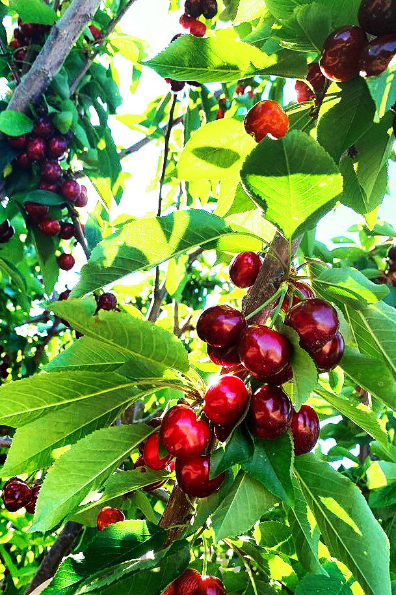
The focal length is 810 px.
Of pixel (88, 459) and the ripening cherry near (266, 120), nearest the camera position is pixel (88, 459).
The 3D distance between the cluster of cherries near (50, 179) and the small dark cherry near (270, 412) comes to 543 mm.
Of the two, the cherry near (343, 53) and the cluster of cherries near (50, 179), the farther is the cluster of cherries.
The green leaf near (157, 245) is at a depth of 371 mm.
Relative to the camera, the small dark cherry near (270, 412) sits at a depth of 337 mm.
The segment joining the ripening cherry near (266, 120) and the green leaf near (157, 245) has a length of 91 mm.
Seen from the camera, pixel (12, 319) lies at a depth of 1067 mm.
